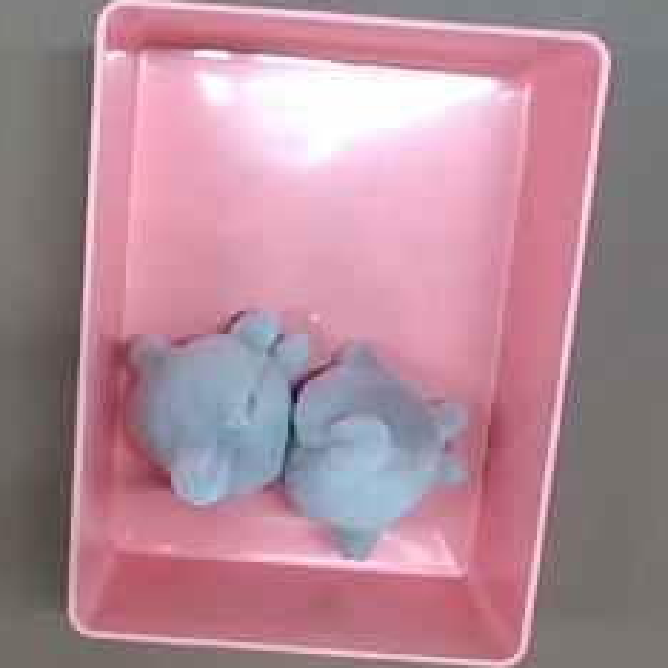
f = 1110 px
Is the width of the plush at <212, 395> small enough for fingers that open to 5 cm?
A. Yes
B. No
B
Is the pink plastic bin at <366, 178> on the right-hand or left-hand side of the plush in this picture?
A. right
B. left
A
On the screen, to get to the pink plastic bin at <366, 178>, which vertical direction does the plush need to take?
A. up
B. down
A
